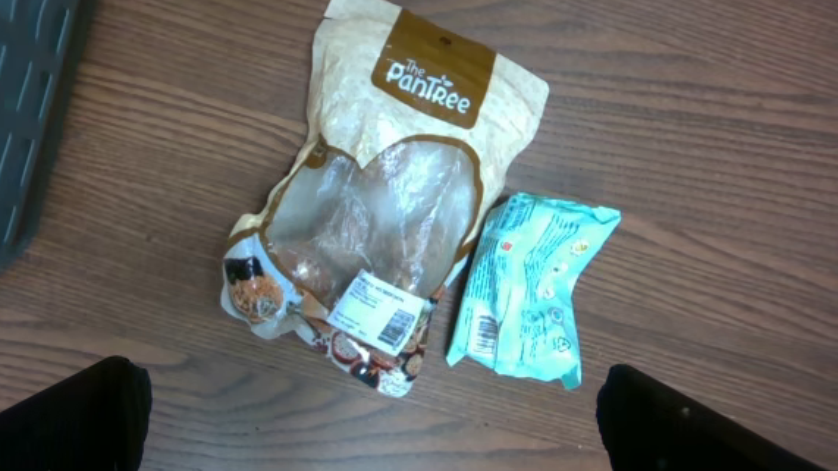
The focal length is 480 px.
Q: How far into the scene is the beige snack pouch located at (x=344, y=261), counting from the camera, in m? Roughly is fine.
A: Looks like 0.27 m.
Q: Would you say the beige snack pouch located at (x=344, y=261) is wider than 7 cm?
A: Yes
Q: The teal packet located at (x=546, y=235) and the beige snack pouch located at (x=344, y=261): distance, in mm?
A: Close to 122 mm.
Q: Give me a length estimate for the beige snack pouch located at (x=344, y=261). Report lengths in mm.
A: I'd guess 212 mm.
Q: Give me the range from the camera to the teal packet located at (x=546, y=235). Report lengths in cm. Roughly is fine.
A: About 29 cm from the camera.
